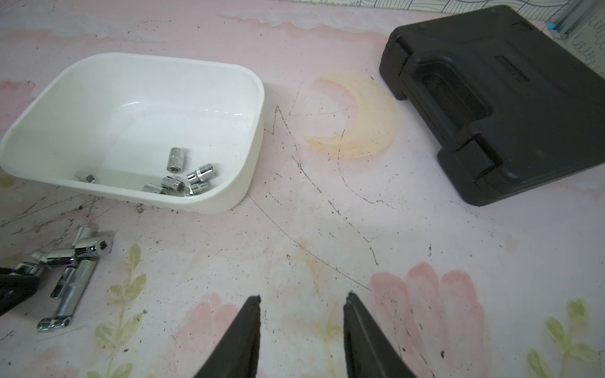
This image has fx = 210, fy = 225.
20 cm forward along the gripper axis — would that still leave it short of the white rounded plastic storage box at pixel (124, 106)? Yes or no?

yes

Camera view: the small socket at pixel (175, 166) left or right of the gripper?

left

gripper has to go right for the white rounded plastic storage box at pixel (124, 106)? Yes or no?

no

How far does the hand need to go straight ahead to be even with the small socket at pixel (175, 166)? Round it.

0.18 m

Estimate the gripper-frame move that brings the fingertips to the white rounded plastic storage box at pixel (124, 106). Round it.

left by 0.25 m / up by 0.05 m / forward by 0.26 m

